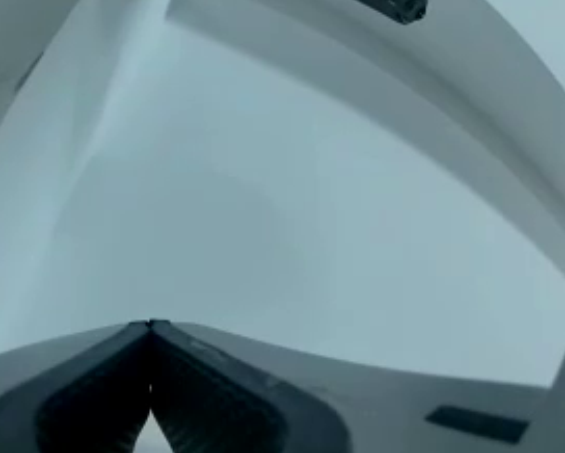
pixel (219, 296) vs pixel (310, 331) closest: Pixel (219, 296).
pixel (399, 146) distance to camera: 45.1cm.
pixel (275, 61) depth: 36.7cm.
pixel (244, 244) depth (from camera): 34.1cm.
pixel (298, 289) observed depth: 37.2cm.
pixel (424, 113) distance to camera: 48.1cm.
